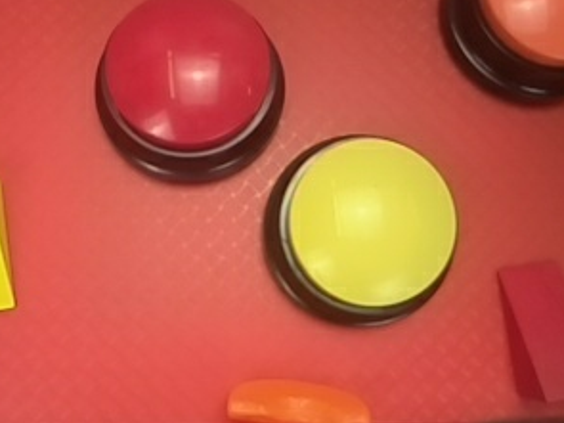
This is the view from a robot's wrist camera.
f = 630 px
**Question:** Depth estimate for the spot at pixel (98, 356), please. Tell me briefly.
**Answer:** It's roughly 300 millimeters from the lens.

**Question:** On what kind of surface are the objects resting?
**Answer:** A red, textured surface

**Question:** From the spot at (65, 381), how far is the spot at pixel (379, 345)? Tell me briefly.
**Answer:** I'd say 157 millimeters.

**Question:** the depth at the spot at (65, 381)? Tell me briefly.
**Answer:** It's about 296 millimeters away.

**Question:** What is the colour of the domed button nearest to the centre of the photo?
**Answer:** The domed button nearest to the centre is yellow.

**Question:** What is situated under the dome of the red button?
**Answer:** A round black base is under the dome of the red button.

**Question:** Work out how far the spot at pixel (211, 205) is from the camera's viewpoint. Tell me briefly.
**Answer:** I'd estimate 323 millimeters.

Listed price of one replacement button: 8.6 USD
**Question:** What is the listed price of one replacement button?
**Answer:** 8.6 USD

